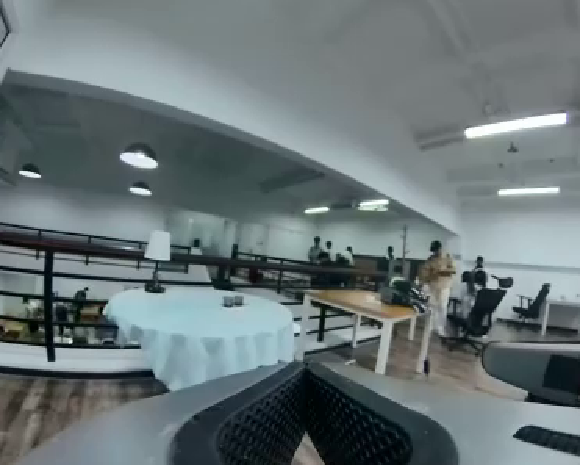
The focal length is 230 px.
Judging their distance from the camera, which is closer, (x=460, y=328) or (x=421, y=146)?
(x=460, y=328)

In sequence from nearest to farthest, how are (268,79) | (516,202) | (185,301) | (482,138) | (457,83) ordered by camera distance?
(185,301)
(268,79)
(457,83)
(482,138)
(516,202)

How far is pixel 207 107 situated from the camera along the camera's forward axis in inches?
72.23

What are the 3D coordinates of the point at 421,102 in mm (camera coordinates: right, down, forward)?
(1919, -1960, 3025)

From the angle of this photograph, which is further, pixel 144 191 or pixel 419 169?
pixel 144 191

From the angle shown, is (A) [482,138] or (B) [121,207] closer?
(A) [482,138]

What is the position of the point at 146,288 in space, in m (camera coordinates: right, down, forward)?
(-0.867, 0.328, 1.287)

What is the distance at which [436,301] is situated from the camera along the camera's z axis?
3367 mm

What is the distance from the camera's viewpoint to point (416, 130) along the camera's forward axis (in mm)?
3711

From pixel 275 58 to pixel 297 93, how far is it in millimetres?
435

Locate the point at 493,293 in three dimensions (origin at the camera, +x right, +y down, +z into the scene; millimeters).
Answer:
(2628, 760, 2419)

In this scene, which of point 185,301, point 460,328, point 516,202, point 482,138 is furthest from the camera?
point 516,202

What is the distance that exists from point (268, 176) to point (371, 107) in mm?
3789

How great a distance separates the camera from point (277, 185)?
21.168 feet

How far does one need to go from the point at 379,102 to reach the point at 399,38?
1160 millimetres

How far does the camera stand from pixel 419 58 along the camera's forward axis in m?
2.292

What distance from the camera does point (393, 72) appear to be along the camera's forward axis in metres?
2.636

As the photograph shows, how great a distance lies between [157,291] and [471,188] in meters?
6.636

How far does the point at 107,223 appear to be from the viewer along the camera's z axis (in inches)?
200.33

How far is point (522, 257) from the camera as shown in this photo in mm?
4068

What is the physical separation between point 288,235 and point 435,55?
208.52 inches

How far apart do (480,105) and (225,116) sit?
136.55 inches

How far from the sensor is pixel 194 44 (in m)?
1.742
